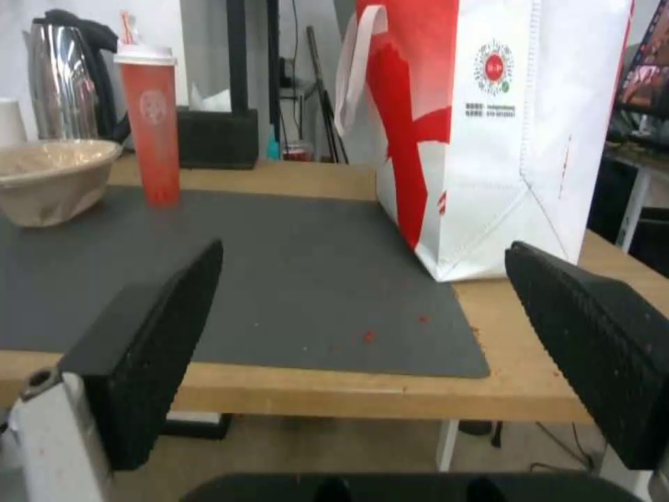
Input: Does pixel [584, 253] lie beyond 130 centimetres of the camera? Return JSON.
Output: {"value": false}
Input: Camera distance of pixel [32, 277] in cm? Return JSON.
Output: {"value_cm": 37}
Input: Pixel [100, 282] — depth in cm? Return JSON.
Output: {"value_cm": 38}
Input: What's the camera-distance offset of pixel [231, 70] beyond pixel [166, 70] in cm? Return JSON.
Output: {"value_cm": 42}
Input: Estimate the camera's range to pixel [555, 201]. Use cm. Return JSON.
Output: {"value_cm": 41}
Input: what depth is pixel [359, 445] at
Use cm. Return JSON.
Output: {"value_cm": 124}
